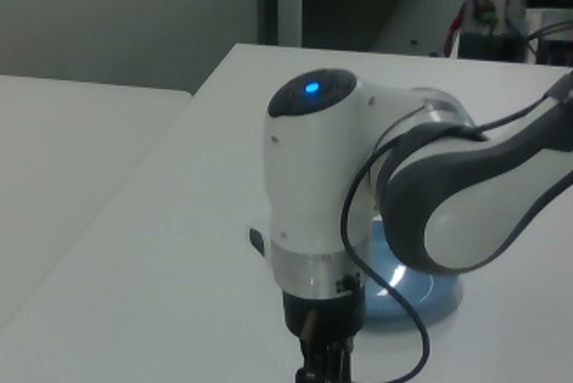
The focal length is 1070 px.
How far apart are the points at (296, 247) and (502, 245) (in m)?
0.169
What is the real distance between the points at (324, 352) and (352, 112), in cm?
22.9
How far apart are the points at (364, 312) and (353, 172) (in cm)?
15.7
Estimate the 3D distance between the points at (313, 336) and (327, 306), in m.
0.036
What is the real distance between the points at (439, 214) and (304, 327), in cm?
20.6
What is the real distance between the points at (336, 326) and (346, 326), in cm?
1.1
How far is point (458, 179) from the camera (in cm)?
76.3
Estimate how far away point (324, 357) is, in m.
0.953
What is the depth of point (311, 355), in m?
0.957
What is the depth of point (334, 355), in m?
0.975
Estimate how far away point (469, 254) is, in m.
0.783
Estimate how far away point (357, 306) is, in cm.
93.5
